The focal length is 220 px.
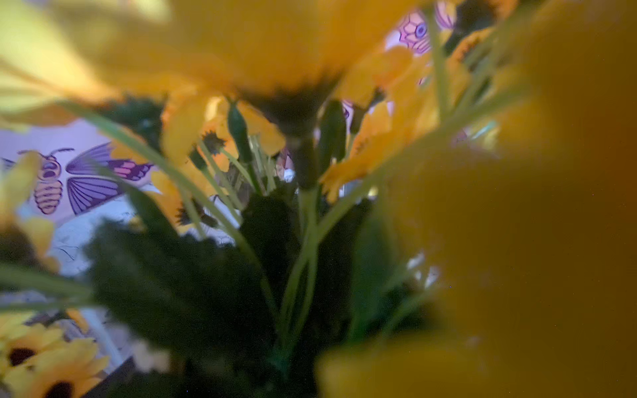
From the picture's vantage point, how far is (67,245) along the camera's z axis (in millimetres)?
337

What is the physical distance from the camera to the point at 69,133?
36.4 cm

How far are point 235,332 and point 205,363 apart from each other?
11 millimetres

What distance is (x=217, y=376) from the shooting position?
0.063 meters

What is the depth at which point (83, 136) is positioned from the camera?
382mm

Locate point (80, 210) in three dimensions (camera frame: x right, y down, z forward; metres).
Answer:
(-0.419, 0.027, 0.410)

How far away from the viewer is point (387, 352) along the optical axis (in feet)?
0.261

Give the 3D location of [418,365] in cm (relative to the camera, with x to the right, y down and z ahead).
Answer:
(3.6, 5.1, 7.2)

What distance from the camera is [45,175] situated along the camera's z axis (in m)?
0.355

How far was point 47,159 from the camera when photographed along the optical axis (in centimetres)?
35.2

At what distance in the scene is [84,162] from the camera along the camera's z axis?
15.52 inches

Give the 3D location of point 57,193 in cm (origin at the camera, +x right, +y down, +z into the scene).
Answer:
(-42.1, -0.2, 37.4)

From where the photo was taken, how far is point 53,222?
0.379m

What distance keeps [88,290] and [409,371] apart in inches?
3.78
